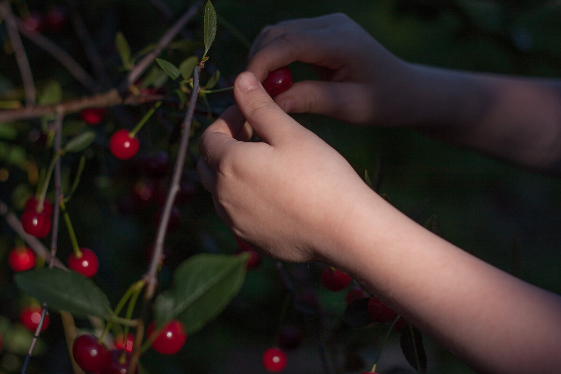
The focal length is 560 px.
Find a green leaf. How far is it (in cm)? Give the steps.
Pixel: (64, 292)
Opposite edges: (15, 275), (110, 308)
Size in pixels = sqrt((110 - 15)^2 + (308 - 275)^2) = 101 px
True size ≈ 4.6 cm
Depth = focal length * true size / size in pixels = 560 * 4.6 / 101 = 25.5 cm
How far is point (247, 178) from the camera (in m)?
0.339
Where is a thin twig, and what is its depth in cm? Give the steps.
Pixel: (173, 190)
Opposite edges: (146, 300), (199, 68)
Size in pixels = sqrt((199 - 146)^2 + (300 - 68)^2) = 238 px
True size ≈ 11.5 cm
Depth = focal length * true size / size in pixels = 560 * 11.5 / 238 = 27.1 cm
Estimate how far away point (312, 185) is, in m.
0.319
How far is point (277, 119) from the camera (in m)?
0.344
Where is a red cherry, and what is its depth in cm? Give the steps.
Pixel: (168, 337)
Opposite edges: (152, 343), (184, 332)
Size in pixels = sqrt((184 - 152)^2 + (343 - 332)^2) = 34 px
True size ≈ 1.8 cm
Depth = focal length * true size / size in pixels = 560 * 1.8 / 34 = 29.6 cm
